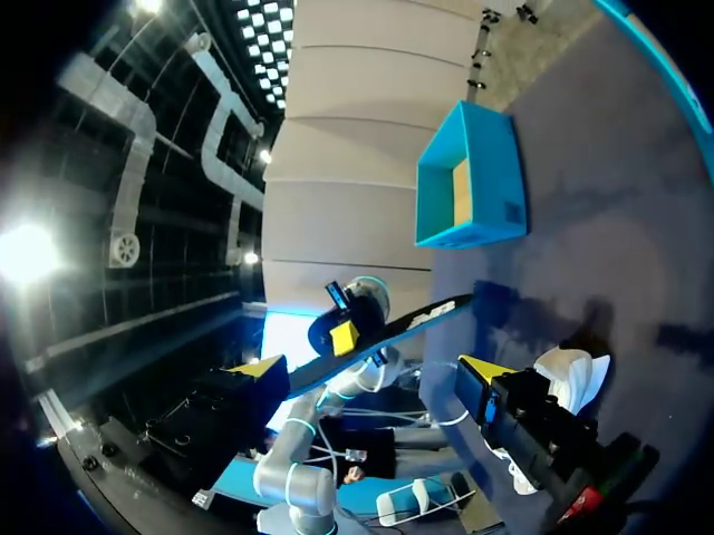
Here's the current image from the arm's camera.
Operator: Find the real distance, not the image one, between the spot at pixel (206, 269) and the spot at pixel (285, 338). (Unit: cm) No need to be exact.
Robot: 382 cm
Operator: Between the spot at pixel (285, 338) and the spot at pixel (241, 342), which is at greater depth?
Robot: The spot at pixel (241, 342)
Operator: I'm trying to tell which is farther from the camera, the spot at pixel (479, 400) or the spot at pixel (206, 269).
Robot: The spot at pixel (206, 269)
Operator: Identify the one closer to the camera: the spot at pixel (309, 203) or the spot at pixel (567, 323).
Robot: The spot at pixel (567, 323)
Operator: What's the depth of the spot at pixel (281, 292) in this frame, in cm? No need to be exact.
Robot: 201 cm
Operator: How far is the spot at pixel (281, 292) away from the spot at pixel (241, 342), in cm? No need to be exact.
Robot: 465 cm
